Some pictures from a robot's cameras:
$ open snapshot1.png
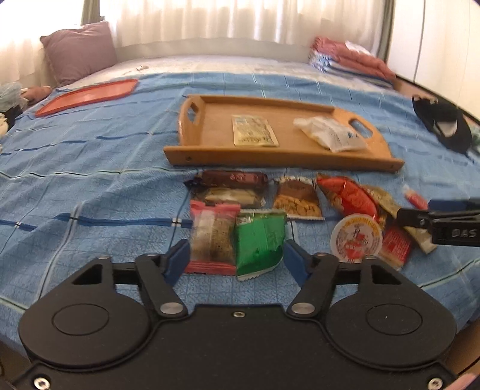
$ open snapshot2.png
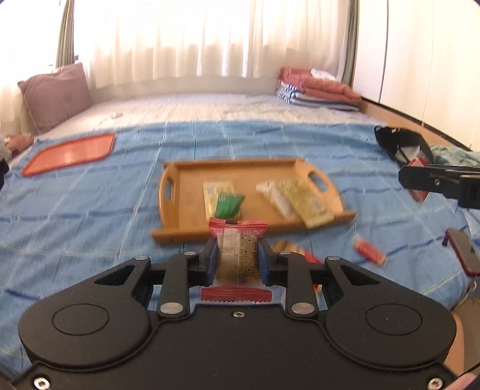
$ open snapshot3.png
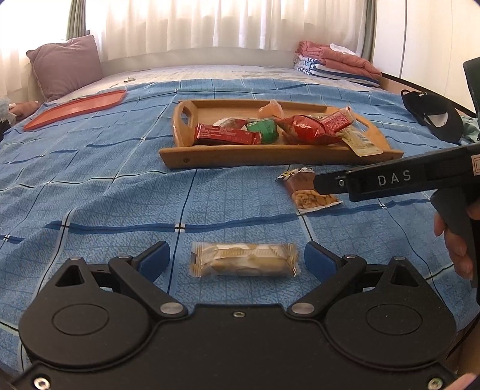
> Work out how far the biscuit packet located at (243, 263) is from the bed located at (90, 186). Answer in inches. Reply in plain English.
Around 8.0 inches.
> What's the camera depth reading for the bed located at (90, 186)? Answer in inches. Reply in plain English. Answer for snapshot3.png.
8.7 inches, roughly.
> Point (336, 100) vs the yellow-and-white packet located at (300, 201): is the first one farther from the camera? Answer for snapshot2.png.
yes
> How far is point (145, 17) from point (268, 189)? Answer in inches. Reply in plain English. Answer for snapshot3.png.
Around 67.6 inches.
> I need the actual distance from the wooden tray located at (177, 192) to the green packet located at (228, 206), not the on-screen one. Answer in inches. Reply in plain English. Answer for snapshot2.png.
Best guess: 4.9 inches.
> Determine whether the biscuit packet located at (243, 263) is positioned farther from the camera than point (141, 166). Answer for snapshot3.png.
no
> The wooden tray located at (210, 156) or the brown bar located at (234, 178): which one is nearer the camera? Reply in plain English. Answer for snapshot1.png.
The brown bar is nearer.
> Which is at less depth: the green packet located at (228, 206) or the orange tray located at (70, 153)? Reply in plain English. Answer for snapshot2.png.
The green packet is in front.
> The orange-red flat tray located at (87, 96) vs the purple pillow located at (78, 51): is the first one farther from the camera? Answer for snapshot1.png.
no
